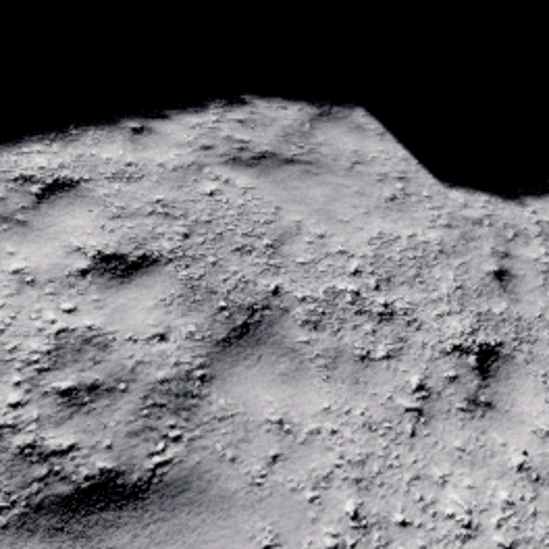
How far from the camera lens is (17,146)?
20.4ft

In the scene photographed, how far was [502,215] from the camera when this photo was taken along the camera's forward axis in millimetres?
7944

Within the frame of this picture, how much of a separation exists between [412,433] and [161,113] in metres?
4.34

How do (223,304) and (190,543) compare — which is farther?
(223,304)

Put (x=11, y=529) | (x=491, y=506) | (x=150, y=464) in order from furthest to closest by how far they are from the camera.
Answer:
(x=491, y=506)
(x=150, y=464)
(x=11, y=529)

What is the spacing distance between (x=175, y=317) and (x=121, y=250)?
2.64 ft

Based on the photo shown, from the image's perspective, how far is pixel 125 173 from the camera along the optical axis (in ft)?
21.0

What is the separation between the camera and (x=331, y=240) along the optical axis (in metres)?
6.60

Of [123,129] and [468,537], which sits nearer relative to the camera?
[468,537]

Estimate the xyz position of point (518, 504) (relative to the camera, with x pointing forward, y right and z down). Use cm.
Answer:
(502, 179, 163)

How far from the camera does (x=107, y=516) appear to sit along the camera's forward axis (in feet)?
13.7

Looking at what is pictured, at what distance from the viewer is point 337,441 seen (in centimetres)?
496

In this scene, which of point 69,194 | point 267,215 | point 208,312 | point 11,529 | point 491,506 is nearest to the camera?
point 11,529

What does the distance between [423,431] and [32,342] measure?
2941mm

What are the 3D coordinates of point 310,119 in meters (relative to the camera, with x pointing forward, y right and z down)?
(8.24, 0.47, -1.99)

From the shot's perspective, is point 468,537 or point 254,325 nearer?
point 468,537

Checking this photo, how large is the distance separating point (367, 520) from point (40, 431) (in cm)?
217

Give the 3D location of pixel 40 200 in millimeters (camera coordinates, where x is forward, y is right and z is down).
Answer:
(5806, -2001, -670)

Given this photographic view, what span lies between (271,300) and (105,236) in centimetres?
151

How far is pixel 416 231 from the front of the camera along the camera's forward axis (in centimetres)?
714

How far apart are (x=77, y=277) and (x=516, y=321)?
13.5 feet

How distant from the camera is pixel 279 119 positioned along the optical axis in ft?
26.2

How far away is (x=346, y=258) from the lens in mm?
6453
